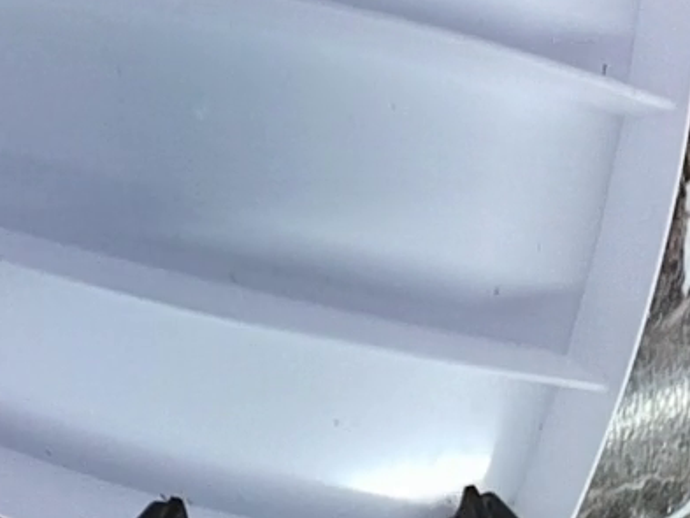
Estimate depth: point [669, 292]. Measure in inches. 7.4 inches
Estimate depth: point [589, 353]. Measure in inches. 6.8 inches
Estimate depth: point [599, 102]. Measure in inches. 6.8 inches
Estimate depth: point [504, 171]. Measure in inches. 6.9 inches
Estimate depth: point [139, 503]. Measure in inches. 7.2 inches
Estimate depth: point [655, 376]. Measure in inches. 7.6 inches
